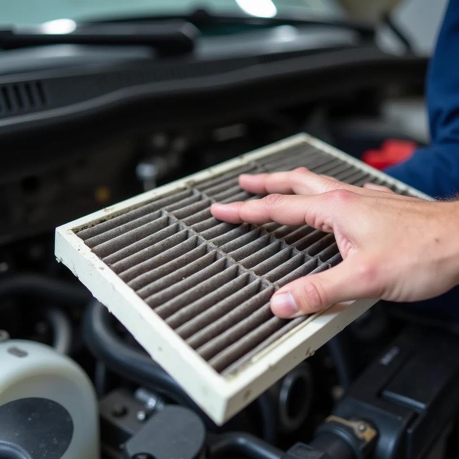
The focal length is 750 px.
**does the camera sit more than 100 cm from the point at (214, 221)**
no

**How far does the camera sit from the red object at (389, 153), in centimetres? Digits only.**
89.5

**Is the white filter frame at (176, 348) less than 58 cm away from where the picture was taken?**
yes

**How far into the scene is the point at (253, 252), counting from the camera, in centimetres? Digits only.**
55.6

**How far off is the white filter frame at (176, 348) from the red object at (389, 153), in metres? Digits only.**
0.514

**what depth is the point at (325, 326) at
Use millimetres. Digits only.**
497

